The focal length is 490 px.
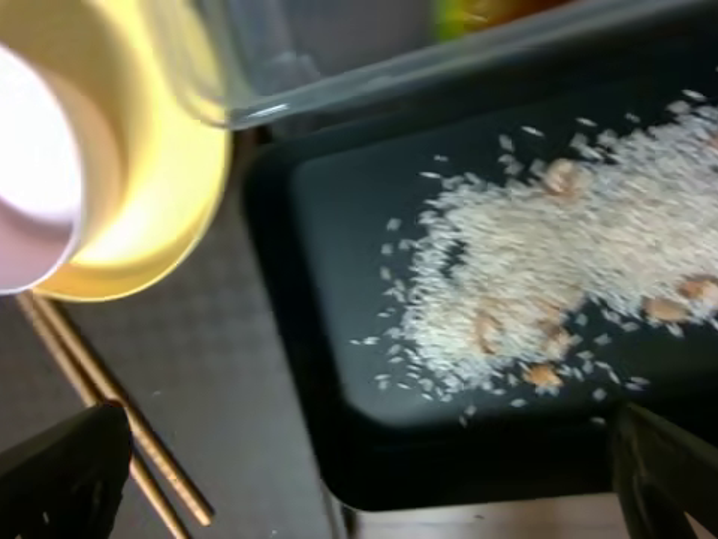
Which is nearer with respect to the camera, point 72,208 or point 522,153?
point 522,153

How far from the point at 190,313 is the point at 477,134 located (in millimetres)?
183

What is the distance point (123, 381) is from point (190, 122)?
0.163 m

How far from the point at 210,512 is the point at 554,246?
0.867ft

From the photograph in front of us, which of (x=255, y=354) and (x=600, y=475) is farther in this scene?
(x=255, y=354)

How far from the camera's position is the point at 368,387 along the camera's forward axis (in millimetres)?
271

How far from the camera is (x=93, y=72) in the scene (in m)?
0.253

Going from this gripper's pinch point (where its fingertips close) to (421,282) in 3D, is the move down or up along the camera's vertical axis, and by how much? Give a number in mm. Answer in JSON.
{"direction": "up", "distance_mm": 28}

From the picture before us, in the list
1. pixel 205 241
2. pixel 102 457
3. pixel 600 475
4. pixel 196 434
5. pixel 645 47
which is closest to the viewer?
pixel 102 457

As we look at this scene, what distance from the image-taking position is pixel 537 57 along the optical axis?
205 mm

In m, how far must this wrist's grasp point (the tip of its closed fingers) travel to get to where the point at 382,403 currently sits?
0.182

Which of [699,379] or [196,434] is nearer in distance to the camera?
[699,379]

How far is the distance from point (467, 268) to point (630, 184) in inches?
3.27

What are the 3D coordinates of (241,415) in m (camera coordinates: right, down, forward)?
(-0.070, 0.087, 0.289)

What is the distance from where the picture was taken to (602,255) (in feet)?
0.749

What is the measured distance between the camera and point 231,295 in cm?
27.1

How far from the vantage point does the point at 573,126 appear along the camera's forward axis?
0.219 metres

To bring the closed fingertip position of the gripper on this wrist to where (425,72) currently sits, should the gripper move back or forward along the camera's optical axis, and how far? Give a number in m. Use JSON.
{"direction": "forward", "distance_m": 0.039}

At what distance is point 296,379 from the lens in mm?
236

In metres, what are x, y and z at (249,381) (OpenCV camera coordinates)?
(-0.064, 0.065, 0.282)

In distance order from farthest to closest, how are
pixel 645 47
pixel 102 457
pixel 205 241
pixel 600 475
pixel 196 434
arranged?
1. pixel 196 434
2. pixel 205 241
3. pixel 600 475
4. pixel 645 47
5. pixel 102 457

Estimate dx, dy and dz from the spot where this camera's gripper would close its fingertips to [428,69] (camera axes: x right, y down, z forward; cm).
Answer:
(1.9, -9.0, 3.9)

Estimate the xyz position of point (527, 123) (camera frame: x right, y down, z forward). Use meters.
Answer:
(0.078, -0.067, 0.222)

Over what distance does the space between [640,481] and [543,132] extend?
17.4 centimetres

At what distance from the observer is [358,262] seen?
25.3 cm

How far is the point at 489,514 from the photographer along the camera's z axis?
281mm

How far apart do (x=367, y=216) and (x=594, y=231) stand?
0.109m
